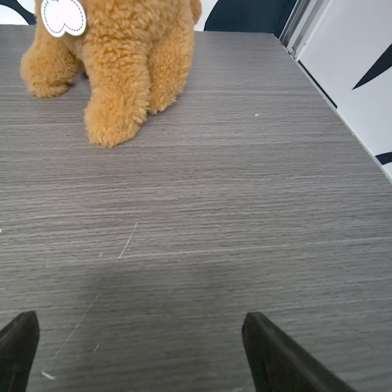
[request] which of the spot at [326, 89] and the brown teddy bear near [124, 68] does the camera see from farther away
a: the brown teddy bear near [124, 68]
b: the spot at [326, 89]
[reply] b
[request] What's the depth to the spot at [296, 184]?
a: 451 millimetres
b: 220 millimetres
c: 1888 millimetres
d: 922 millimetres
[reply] b
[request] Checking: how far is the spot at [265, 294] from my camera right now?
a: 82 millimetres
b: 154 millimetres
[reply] b
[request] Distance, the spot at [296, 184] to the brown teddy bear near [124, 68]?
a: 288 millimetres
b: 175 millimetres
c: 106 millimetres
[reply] b
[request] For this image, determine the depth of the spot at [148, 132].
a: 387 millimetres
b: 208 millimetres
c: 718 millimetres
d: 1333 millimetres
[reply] b
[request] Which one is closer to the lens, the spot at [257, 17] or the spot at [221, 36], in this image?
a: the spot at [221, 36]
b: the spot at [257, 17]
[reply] a
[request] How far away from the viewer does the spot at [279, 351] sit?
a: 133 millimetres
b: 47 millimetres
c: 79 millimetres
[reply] c
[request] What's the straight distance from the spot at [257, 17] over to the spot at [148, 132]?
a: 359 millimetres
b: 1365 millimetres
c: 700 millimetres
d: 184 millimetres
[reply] a
